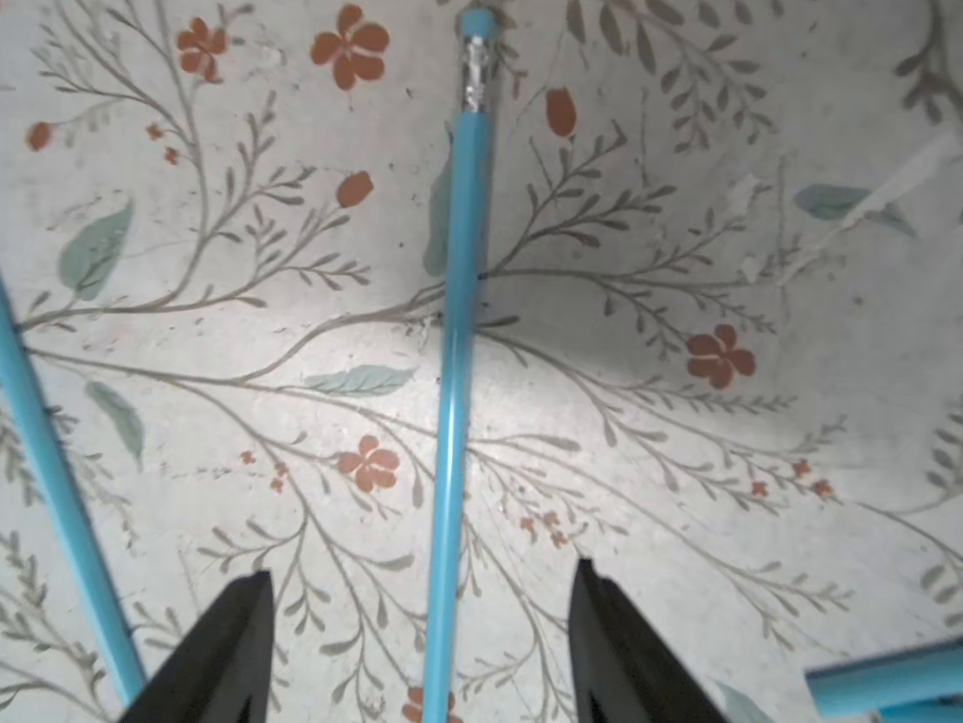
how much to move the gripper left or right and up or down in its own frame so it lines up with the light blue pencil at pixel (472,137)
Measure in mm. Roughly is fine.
right: 9, then up: 57
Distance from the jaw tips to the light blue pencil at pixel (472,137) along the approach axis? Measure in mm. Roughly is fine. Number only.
62
